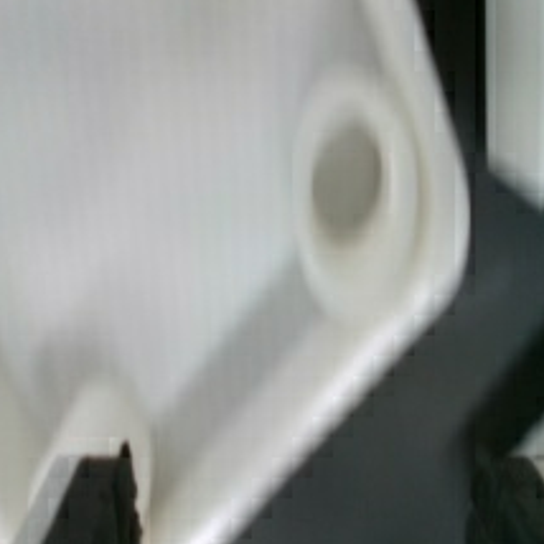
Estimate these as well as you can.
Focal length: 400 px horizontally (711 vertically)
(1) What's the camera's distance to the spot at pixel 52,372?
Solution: 15.2 cm
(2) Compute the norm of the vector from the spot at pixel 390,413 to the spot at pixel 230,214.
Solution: 7.4 cm
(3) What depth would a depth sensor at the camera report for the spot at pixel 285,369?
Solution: 14.9 cm
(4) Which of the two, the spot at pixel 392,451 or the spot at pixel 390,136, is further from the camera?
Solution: the spot at pixel 392,451
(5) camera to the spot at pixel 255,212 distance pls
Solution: 13.9 cm
